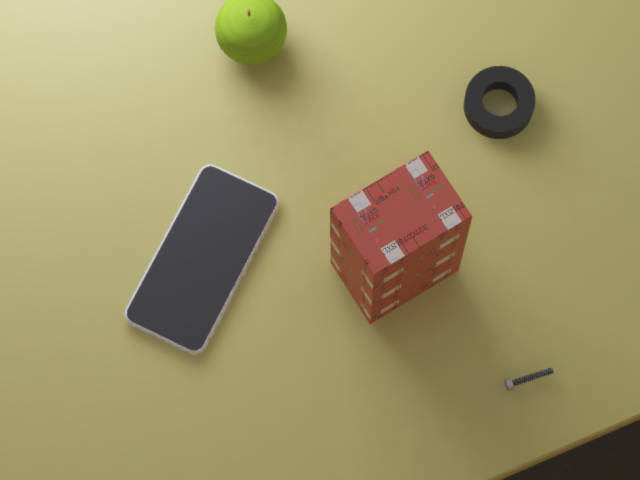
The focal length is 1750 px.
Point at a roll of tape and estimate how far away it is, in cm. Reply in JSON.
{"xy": [501, 82], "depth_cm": 154.2}
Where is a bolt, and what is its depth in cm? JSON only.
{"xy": [526, 378], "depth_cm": 147.8}
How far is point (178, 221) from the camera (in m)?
1.519
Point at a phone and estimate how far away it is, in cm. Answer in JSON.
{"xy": [202, 259], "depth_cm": 150.9}
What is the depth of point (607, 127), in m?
1.547
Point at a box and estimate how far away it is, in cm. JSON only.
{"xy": [398, 236], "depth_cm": 135.1}
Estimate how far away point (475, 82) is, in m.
1.540
